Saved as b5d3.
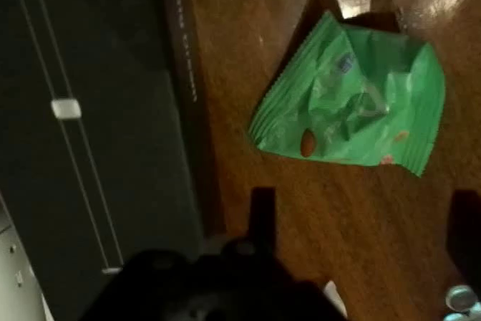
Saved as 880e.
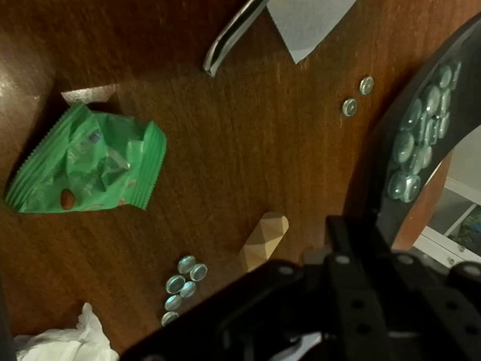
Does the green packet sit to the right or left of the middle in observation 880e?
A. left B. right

A. left

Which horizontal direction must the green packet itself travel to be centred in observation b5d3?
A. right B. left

B. left

